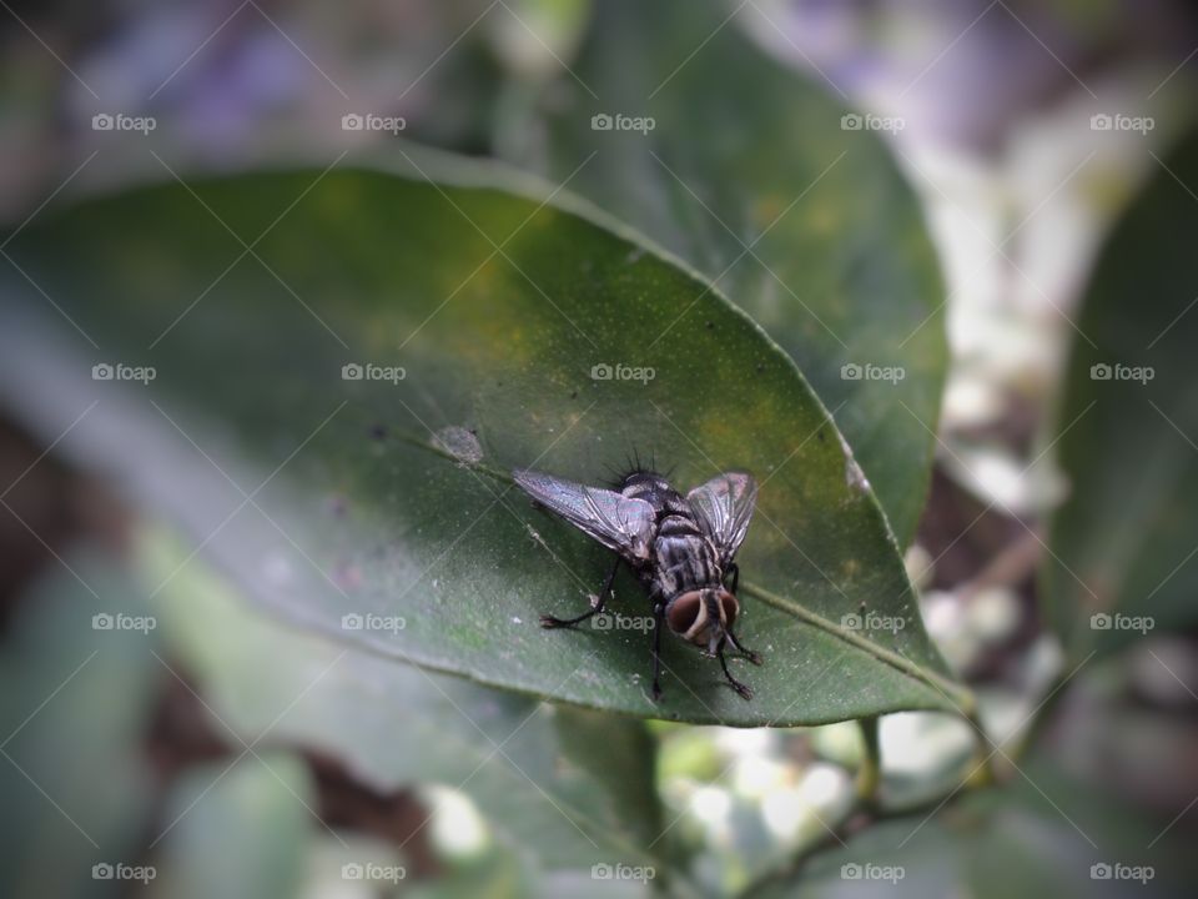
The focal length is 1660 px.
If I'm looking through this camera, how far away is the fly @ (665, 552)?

Approximately 6.0 cm.

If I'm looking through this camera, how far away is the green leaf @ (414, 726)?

Approximately 7.5 cm.

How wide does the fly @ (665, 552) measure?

Approximately 0.8 cm.

